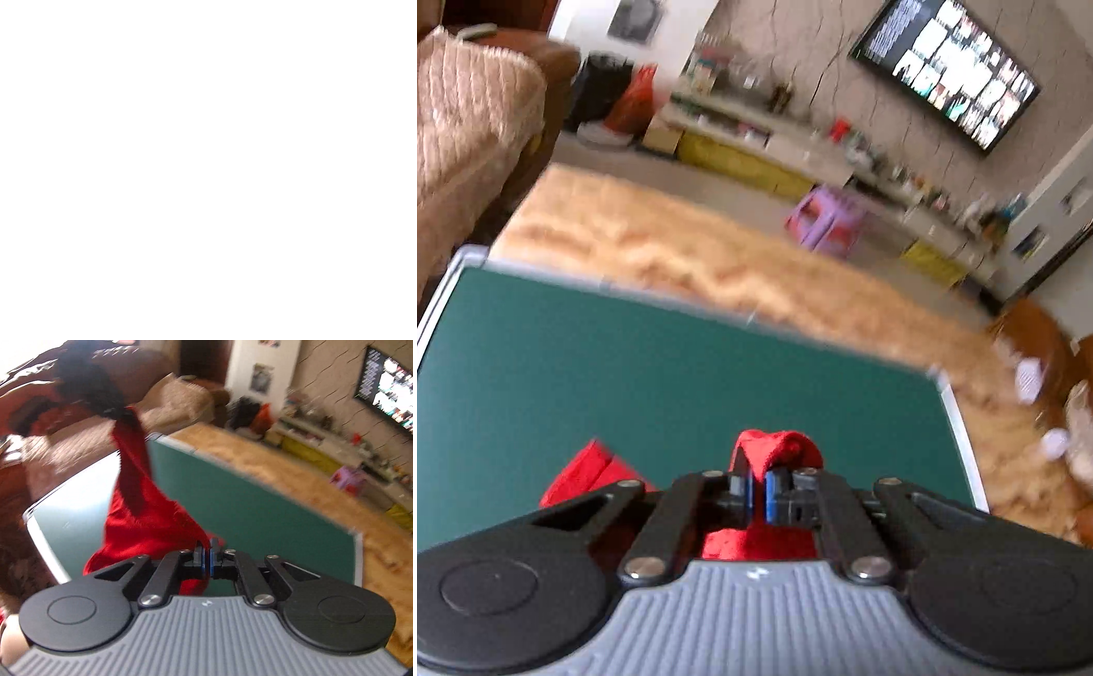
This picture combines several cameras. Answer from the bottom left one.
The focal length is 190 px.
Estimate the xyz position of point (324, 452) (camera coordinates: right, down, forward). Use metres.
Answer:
(1.190, -0.473, 1.666)

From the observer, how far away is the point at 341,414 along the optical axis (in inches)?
62.39

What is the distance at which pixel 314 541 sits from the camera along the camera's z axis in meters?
0.466

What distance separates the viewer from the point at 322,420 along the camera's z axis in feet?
5.400

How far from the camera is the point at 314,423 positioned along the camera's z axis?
1.676 metres

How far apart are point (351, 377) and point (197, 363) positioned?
7.022 feet

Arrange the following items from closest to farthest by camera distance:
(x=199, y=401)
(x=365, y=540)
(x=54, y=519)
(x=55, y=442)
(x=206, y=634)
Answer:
1. (x=206, y=634)
2. (x=54, y=519)
3. (x=365, y=540)
4. (x=55, y=442)
5. (x=199, y=401)

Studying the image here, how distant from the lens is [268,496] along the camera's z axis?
571mm

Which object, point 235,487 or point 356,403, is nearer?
point 235,487

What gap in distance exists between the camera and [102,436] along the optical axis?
914mm

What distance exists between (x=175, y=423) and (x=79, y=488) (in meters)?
0.881

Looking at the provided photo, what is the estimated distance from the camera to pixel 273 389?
1.846 meters

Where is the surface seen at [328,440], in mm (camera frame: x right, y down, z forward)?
(1214, -590, 1600)

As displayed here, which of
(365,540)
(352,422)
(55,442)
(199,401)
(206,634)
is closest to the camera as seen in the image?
(206,634)

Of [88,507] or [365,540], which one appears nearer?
[88,507]

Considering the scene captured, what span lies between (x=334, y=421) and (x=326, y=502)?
165.7 centimetres

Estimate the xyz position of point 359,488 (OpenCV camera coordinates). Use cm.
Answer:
(129.2, -9.2, 125.8)

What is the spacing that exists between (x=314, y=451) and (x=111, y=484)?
1901 mm

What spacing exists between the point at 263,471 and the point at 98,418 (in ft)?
3.790

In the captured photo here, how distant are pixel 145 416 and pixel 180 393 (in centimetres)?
37.4

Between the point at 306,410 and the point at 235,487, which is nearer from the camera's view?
the point at 235,487

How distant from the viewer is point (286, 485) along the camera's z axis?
65.4cm

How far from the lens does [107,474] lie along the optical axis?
0.549m
